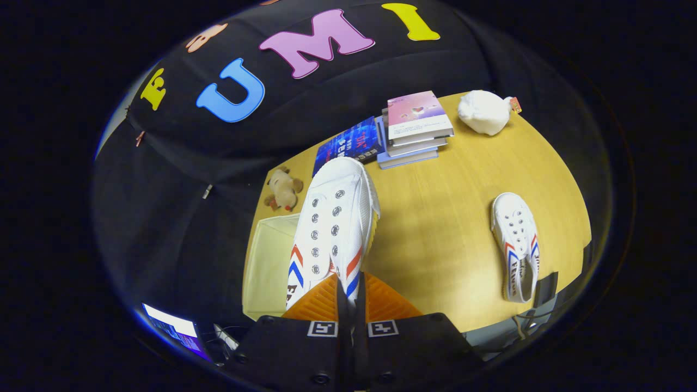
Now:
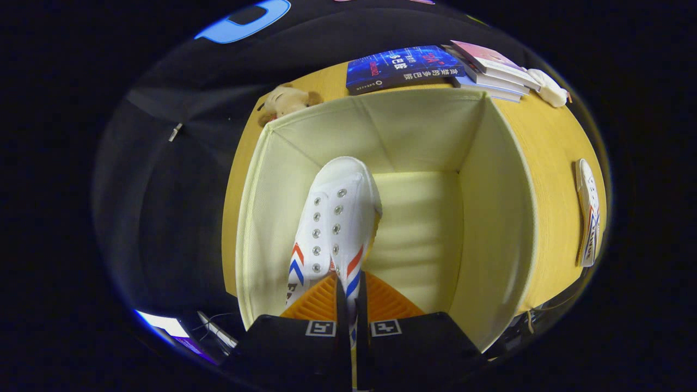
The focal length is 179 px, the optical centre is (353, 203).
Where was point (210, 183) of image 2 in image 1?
[236, 234]
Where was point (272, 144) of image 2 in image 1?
[260, 229]
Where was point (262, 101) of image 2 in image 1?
[268, 177]
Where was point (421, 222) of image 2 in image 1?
hidden
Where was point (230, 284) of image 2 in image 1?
[246, 301]
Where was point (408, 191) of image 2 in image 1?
hidden
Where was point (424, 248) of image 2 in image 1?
hidden
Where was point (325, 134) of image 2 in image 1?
[279, 225]
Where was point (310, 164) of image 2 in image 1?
[280, 235]
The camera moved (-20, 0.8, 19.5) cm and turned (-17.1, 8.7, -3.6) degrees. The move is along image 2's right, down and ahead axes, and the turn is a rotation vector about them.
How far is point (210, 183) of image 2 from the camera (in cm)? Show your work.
In image 1: (236, 234)
Lens distortion: too large to triangulate
Depth by eye ≈ 64.5 cm
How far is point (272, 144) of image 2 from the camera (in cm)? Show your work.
In image 1: (260, 229)
Lens distortion: too large to triangulate
Depth by eye ≈ 14.5 cm
